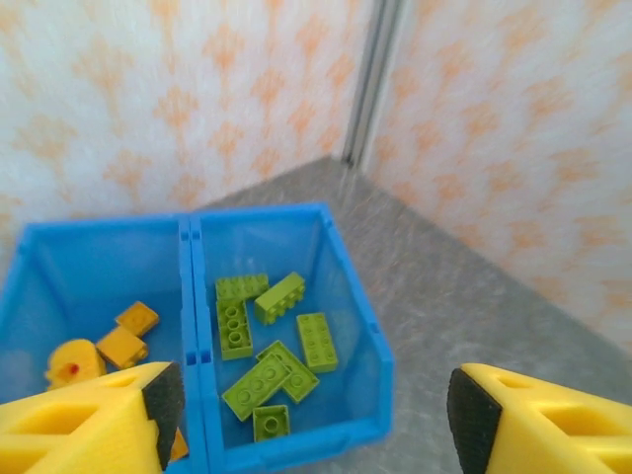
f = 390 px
Estimate the camera's range to the spot at pixel (399,43). (Unit: cm) Just the number. 61.3
Estimate the camera's range to the divider at (189,296). (Unit: cm) Just the number. 33.4
Estimate the camera's range to the spot at pixel (112,436). (Unit: cm) Just the number. 6.3
Estimate the camera's range to the spot at pixel (526,295). (Unit: cm) Just the number. 53.8
